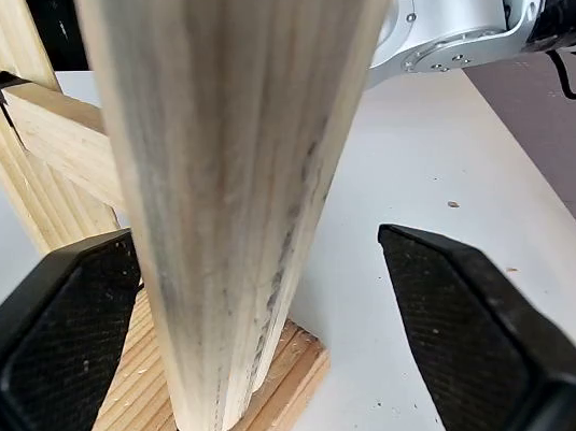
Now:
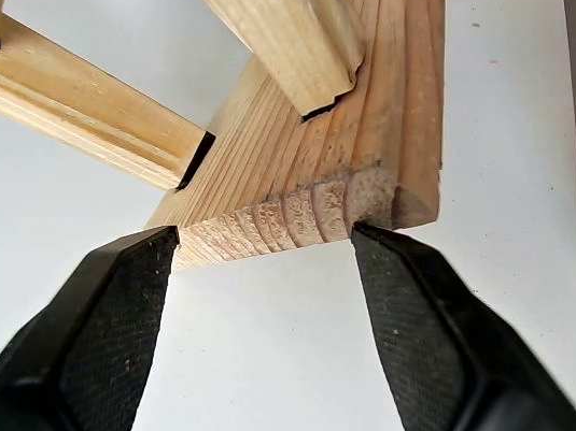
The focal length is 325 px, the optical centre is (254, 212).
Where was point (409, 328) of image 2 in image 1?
on the gripper
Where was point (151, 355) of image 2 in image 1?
on the gripper
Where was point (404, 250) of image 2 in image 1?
on the gripper
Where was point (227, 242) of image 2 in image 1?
out of view
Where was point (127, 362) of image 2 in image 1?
on the gripper
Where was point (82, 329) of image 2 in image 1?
on the gripper
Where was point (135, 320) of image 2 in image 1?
on the gripper
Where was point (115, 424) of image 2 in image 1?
on the gripper
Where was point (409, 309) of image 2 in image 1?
on the gripper
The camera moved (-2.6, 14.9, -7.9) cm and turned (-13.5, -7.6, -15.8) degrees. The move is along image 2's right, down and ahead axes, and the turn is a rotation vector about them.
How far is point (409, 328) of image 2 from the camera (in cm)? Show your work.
In image 1: it moves with the camera, so can't triangulate
Estimated depth ≈ 6.7 cm
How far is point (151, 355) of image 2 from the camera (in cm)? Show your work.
In image 1: it moves with the camera, so can't triangulate
Estimated depth ≈ 8.3 cm
